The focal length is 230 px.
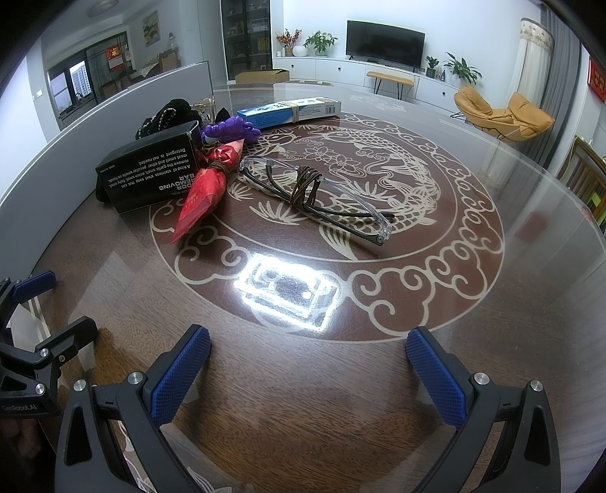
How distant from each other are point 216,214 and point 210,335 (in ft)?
0.314

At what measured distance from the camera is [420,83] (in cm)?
175.6

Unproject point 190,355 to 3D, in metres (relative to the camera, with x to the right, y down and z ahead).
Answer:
(-0.051, 0.041, 0.087)

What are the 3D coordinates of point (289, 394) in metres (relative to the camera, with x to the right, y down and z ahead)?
(-0.008, 0.064, 0.098)

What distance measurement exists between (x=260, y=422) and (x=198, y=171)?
7.12 inches

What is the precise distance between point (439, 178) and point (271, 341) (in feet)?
0.735

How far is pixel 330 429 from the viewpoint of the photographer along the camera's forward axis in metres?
0.088

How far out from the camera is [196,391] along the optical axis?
96 mm

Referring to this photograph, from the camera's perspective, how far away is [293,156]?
0.220m

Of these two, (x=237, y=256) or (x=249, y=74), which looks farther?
(x=249, y=74)

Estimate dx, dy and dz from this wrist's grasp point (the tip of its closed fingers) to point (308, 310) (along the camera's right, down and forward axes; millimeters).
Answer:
(0, -10, -4)

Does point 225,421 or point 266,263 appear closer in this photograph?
point 225,421

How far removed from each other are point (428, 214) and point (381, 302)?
0.314 ft

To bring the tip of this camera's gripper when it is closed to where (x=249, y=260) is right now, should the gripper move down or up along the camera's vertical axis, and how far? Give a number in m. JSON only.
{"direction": "up", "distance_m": 0.037}

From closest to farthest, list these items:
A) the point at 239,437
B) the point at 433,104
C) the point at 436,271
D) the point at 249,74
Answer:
the point at 239,437 < the point at 436,271 < the point at 433,104 < the point at 249,74

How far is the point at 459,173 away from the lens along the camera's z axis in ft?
0.714

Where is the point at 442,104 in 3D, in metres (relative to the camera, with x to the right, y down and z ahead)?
(1.483, -1.713, 1.808)

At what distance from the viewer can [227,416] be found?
0.296 feet

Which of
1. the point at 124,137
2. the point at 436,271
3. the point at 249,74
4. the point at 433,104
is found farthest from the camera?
the point at 249,74

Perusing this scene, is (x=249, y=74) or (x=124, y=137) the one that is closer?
(x=124, y=137)

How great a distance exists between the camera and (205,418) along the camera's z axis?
8.8cm

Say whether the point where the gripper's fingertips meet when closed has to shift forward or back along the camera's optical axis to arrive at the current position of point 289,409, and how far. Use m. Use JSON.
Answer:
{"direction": "back", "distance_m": 0.035}

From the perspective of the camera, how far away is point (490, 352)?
0.103 meters

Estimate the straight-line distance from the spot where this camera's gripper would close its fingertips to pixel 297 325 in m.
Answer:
0.012

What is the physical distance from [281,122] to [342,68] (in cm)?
274.0

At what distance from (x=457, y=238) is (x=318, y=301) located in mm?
123

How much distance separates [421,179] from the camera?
0.662ft
